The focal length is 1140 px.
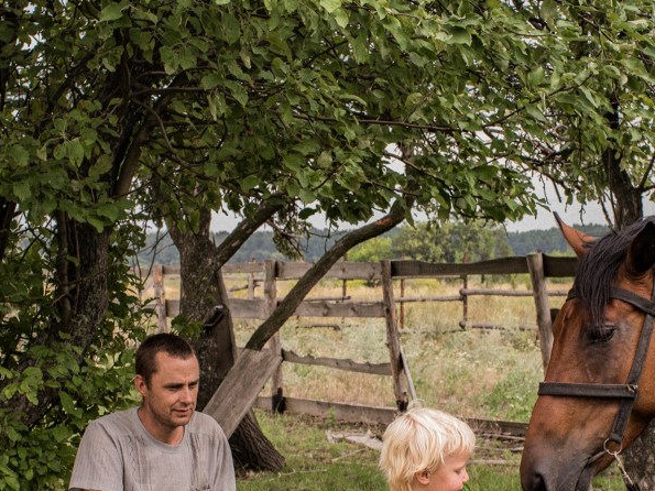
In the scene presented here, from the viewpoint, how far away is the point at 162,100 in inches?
187

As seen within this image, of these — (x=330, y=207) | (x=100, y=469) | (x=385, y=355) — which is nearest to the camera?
(x=100, y=469)

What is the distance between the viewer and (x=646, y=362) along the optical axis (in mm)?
3484

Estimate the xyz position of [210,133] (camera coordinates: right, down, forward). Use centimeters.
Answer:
(-49, -46, 491)

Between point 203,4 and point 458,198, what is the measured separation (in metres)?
1.64

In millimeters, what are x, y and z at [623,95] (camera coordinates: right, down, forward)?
(1215, -611, 4673)

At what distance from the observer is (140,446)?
4.38m

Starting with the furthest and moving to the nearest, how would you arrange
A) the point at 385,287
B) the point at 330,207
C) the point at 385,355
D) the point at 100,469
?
the point at 385,355, the point at 385,287, the point at 330,207, the point at 100,469

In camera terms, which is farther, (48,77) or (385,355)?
(385,355)

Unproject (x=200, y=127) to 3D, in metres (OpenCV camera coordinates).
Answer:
(-0.55, -0.51, 5.12)

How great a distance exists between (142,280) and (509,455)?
5.65 m

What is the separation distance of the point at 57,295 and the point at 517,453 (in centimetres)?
617

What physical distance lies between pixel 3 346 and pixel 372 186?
5.56 ft

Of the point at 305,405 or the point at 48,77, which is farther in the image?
the point at 305,405

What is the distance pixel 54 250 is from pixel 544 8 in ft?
7.59

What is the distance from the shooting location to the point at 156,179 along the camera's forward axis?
562 cm

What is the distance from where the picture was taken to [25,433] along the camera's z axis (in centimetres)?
461

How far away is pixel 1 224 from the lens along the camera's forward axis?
4.77 m

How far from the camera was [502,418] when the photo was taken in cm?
1233

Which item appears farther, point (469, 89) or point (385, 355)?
point (385, 355)

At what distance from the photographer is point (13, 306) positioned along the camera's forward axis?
4.87 metres

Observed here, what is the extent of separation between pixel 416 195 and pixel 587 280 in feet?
5.42

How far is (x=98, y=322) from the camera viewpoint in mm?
5080
